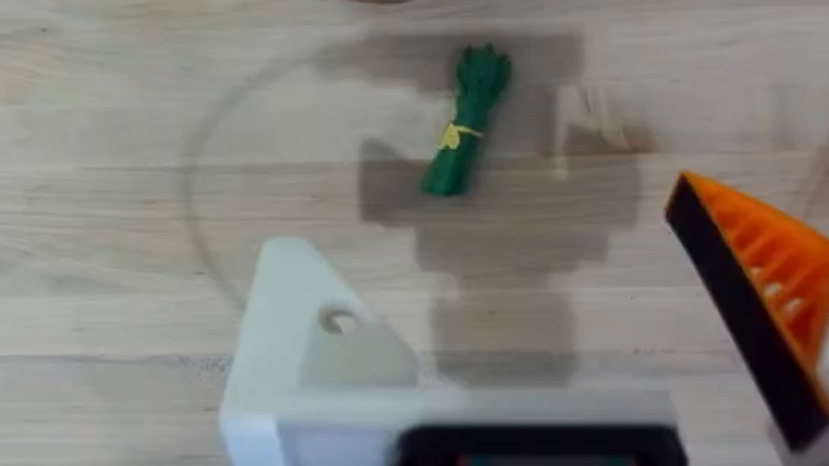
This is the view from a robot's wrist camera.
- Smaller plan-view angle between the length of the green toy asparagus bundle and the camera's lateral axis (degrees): 72°
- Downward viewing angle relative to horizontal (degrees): 85°
